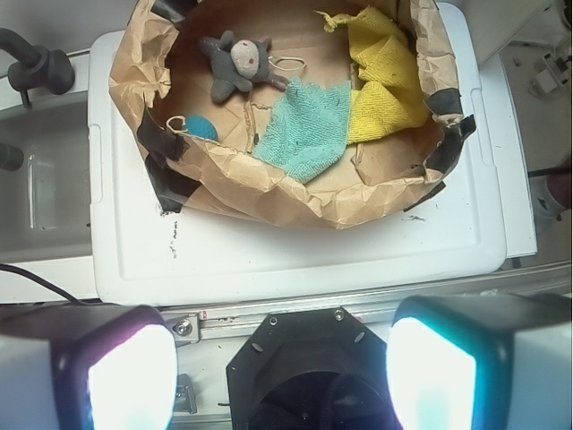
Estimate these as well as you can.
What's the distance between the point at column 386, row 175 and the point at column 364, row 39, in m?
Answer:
Roughly 0.126 m
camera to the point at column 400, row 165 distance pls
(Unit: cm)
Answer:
Roughly 27.1 cm
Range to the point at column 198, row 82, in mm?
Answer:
Roughly 283 mm
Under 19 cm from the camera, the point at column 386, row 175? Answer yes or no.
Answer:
No
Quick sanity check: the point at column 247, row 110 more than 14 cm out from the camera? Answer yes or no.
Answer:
Yes
